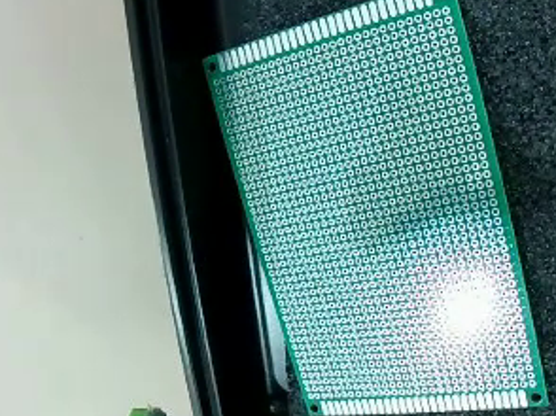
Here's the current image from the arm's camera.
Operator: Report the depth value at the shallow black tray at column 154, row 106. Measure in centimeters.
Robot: I'd say 18.8 centimeters.
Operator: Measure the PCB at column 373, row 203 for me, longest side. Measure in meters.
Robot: 0.122 meters.
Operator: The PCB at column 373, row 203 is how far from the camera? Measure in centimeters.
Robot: Looks like 19.1 centimeters.
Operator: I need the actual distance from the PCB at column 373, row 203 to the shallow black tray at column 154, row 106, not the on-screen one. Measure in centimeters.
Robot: Straight line: 6.9 centimeters.
